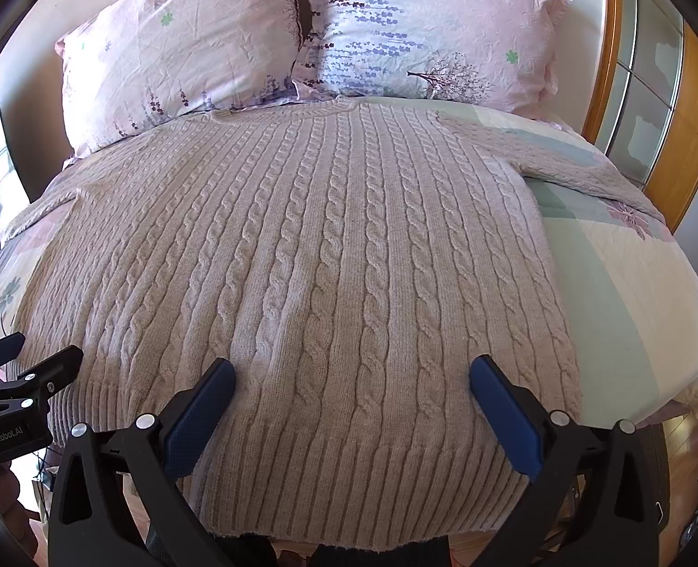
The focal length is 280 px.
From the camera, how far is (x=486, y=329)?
0.12 metres

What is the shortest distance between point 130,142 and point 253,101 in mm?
214

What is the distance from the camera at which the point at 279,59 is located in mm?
316

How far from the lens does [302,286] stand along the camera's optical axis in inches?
5.19

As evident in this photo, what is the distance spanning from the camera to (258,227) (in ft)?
0.53

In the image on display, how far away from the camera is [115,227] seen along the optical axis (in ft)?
0.55

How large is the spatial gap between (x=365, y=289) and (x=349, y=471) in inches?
3.14

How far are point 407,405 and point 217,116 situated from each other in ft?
1.41

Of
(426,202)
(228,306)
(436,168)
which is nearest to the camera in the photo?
(228,306)

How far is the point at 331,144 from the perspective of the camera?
24.1cm

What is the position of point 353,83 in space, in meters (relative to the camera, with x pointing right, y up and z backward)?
(0.006, 0.305, -0.352)

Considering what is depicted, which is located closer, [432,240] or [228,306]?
[228,306]

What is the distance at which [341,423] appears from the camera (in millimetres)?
94

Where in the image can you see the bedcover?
(628,303)

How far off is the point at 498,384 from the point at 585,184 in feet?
0.95

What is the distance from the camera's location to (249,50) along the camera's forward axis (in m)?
0.29

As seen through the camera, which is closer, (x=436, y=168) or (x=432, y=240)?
(x=432, y=240)

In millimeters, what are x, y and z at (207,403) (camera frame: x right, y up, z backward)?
(-48, -40, -80)
